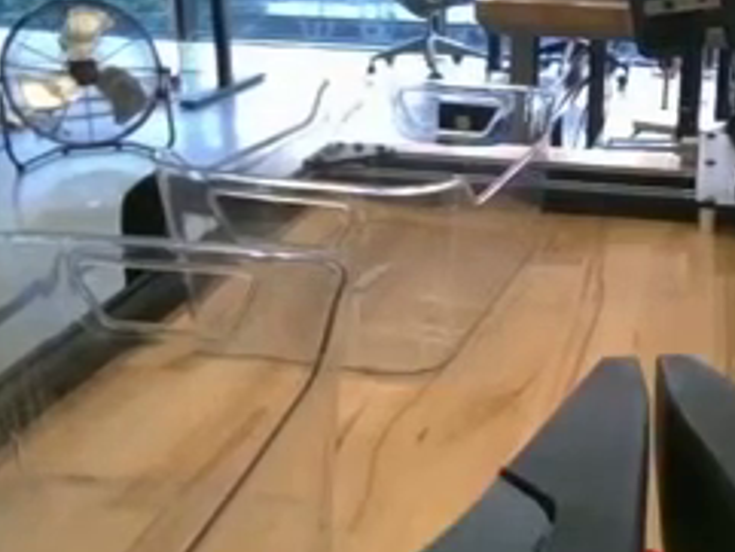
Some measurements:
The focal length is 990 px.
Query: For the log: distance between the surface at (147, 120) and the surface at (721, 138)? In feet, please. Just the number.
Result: 12.1
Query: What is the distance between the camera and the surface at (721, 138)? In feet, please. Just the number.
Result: 2.7
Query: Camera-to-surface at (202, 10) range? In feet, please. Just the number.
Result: 15.6
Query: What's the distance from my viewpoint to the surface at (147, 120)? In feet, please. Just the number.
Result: 14.0
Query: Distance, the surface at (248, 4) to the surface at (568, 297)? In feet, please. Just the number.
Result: 14.4
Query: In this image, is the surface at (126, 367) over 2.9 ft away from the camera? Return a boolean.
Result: false
